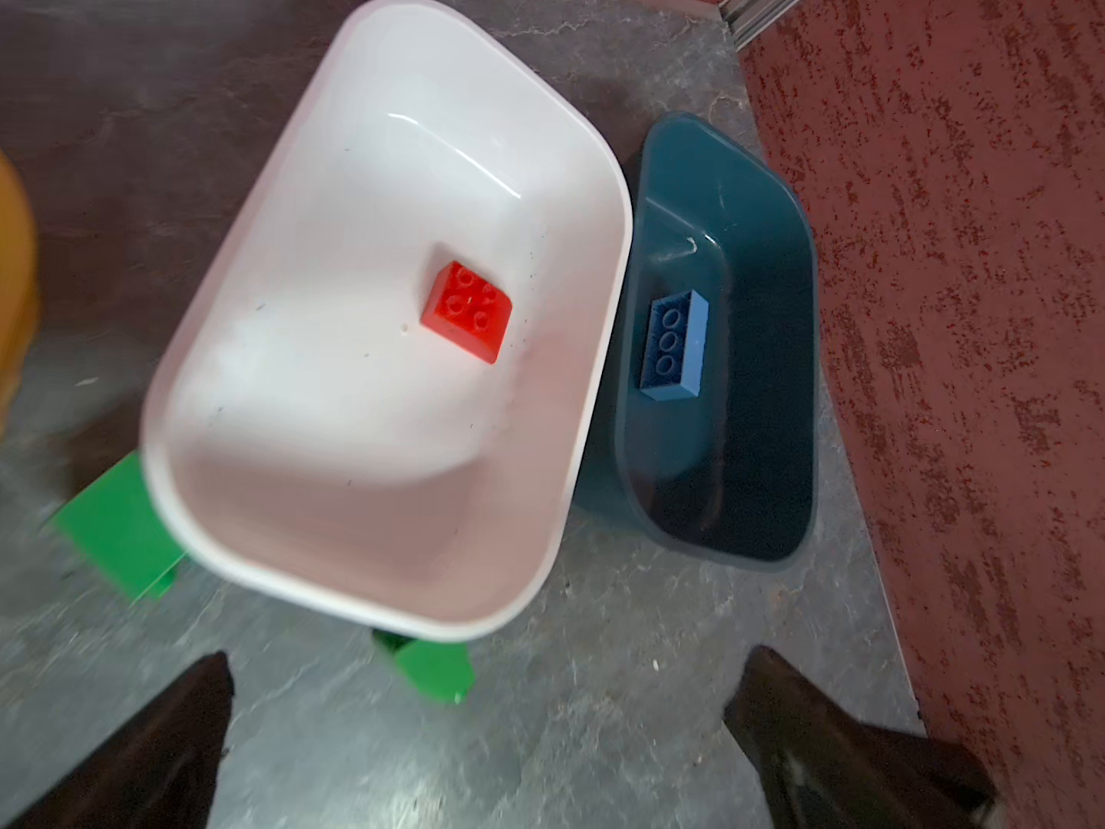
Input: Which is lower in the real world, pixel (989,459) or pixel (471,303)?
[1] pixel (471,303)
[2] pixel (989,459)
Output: 1
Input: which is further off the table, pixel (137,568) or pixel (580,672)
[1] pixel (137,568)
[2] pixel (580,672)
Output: 1
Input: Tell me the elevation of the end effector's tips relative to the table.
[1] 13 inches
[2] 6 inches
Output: 2
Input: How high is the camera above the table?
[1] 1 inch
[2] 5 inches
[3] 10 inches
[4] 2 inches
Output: 3
